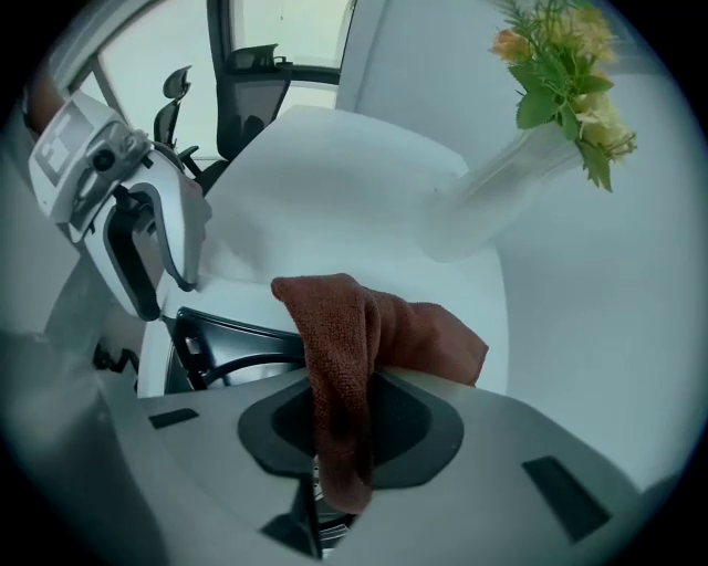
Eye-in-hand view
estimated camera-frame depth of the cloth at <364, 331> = 9.3 cm
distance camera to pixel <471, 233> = 19.0 cm
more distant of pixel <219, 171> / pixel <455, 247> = pixel <219, 171>
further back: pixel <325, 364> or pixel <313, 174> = pixel <313, 174>
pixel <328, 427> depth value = 7.3 cm
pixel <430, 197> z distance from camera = 32.1 cm
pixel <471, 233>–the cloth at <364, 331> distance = 20.1 cm
